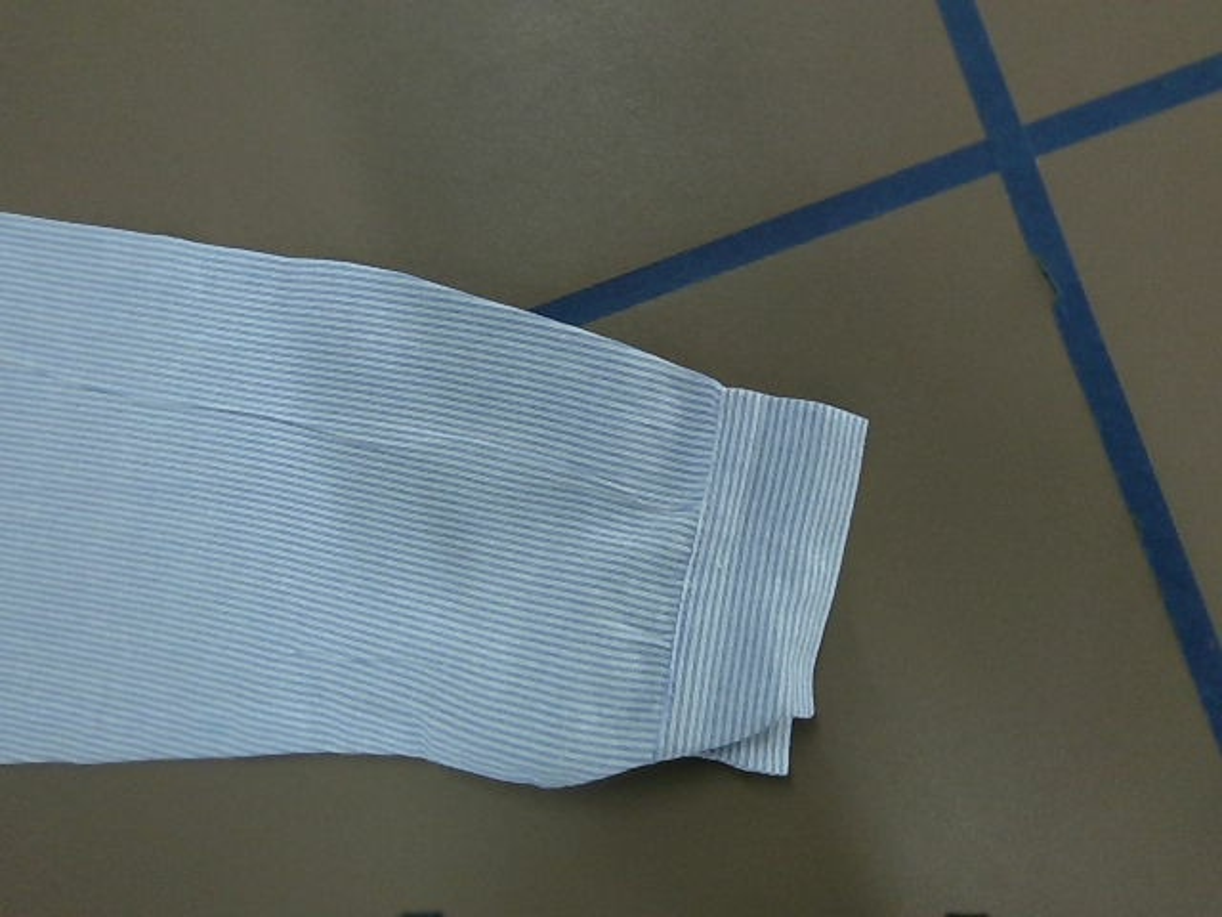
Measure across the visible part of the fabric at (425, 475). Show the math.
Actual size ≈ 13.9 cm
Endpoints: (414, 755), (434, 286)
Apparent size = √((434 − 414)² + (755 − 286)²) = 469 px
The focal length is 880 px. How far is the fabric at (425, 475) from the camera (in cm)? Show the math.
Depth = focal length × actual size ÷ apparent size = 880 × 13.9 ÷ 469 = 26.1 cm
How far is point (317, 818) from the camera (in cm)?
26.8
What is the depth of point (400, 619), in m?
0.263
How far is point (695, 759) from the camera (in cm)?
25.5
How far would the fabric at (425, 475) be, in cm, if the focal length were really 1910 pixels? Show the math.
Depth = focal length × actual size ÷ apparent size = 1910 × 13.9 ÷ 469 = 56.6 cm
